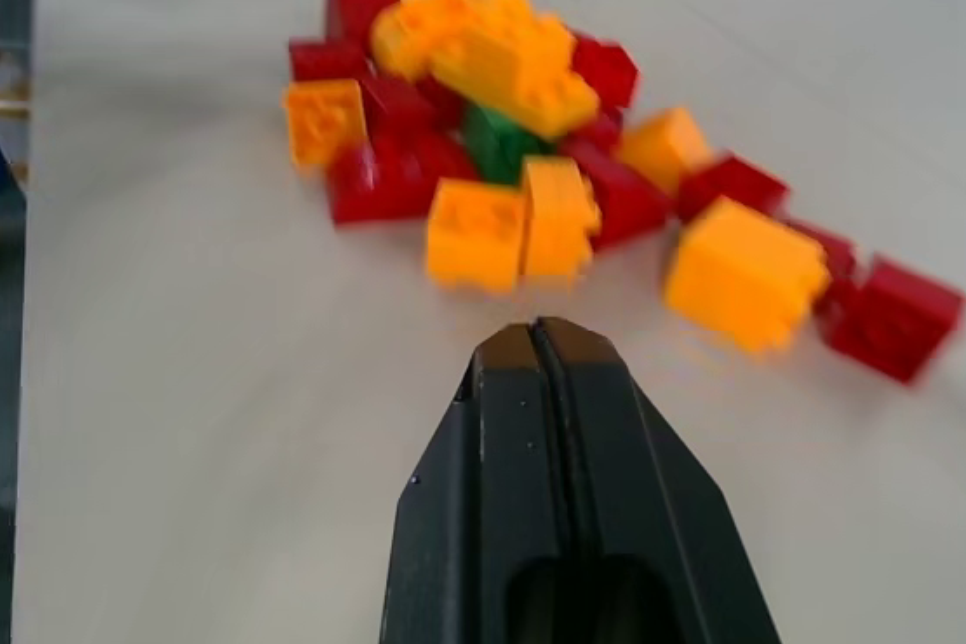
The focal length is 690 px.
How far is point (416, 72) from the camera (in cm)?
28.5
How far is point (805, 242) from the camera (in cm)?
22.3
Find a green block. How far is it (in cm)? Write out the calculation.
Pixel: (498, 145)
Edges: (482, 174), (514, 122)
Apparent size = sqrt((514 - 482)^2 + (174 - 122)^2) = 61 px
Physical size ≈ 2.4 cm
Depth = focal length * physical size / apparent size = 690 * 2.4 / 61 = 27.1 cm
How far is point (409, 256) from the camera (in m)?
0.242
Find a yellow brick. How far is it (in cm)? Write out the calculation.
Pixel: (479, 220)
Edges: (468, 282), (482, 184)
Apparent size = sqrt((482 - 468)^2 + (282 - 184)^2) = 99 px
Physical size ≈ 3.4 cm
Depth = focal length * physical size / apparent size = 690 * 3.4 / 99 = 23.7 cm
